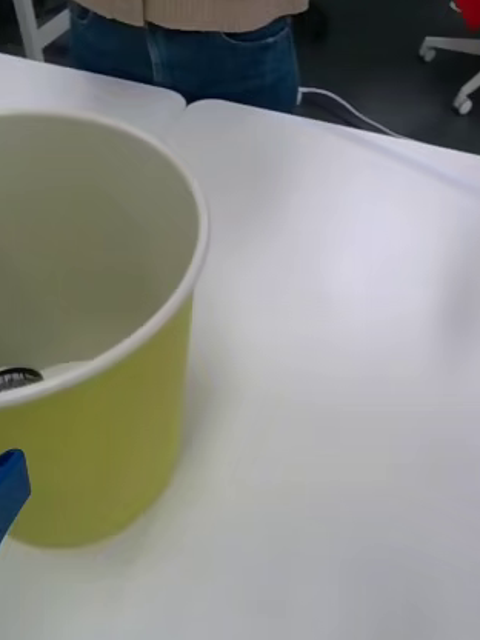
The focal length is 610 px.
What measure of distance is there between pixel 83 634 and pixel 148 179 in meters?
0.288

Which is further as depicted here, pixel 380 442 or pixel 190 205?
pixel 380 442

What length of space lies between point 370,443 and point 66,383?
0.970 feet

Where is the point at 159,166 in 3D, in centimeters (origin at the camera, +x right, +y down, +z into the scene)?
(-4.7, -9.0, 35.1)

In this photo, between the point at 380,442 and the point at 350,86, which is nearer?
the point at 380,442

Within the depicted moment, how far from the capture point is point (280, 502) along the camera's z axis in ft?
1.471

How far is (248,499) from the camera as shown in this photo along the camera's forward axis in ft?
1.475

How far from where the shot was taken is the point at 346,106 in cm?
219.9

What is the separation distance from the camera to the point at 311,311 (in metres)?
0.562

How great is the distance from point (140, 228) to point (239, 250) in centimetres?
22.5

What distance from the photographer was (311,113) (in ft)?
7.216

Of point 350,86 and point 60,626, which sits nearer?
point 60,626

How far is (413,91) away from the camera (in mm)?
2299

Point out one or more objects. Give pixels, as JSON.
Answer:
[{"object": "can", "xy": [10, 382]}]

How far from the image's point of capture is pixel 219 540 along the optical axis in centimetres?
43.0

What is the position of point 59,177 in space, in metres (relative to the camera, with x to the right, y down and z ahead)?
(-0.116, -0.092, 0.389)

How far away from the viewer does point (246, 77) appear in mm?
796

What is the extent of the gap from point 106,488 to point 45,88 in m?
0.616
